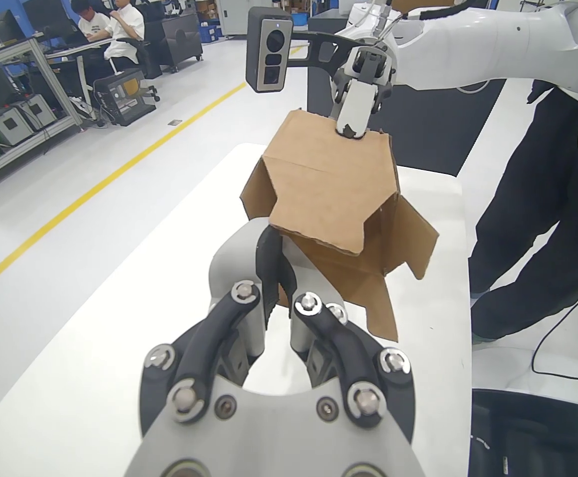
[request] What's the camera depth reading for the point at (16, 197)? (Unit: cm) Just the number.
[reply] 168.2
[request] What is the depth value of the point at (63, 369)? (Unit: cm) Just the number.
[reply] 32.3
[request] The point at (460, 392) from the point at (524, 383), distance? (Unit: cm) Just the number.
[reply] 50.9
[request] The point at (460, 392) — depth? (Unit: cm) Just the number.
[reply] 29.3
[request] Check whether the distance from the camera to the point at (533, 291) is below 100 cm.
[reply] yes
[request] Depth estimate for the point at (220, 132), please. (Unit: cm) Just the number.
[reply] 218.7
